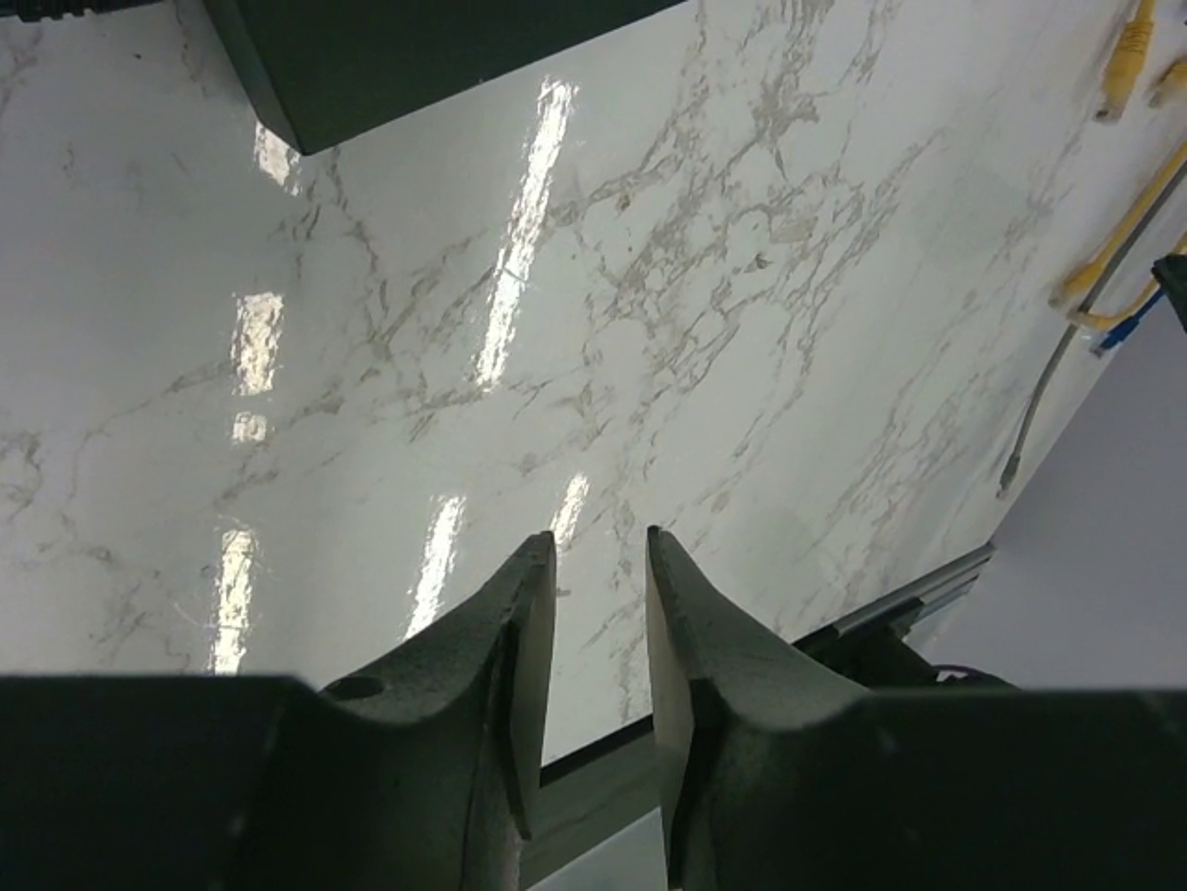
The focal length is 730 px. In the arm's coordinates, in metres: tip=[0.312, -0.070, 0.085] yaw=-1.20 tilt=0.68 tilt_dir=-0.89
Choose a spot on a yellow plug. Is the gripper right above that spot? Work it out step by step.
Yellow plug: pixel (1126, 60)
Where the gripper would land: (420, 372)
Error right in the picture ≈ 0.361 m
Error up in the picture ≈ 0.035 m
Picture right, in the arm's axes = (cos(yaw), sin(yaw)) = (cos(-1.20), sin(-1.20)) = (0.362, -0.932)
Picture up, in the arm's axes = (-sin(yaw), cos(yaw)) = (0.932, 0.362)
Move = error right × picture right + error up × picture up = 0.361 × (0.362, -0.932) + 0.035 × (0.932, 0.362) = (0.163, -0.324) m
New position = tip + move = (0.312, -0.070) + (0.163, -0.324) = (0.475, -0.394) m
Length of the move = √(0.163² + (-0.324)²) = 0.363 m
Lined up (within 0.02 m)? 0.363 ≥ 0.02, so no
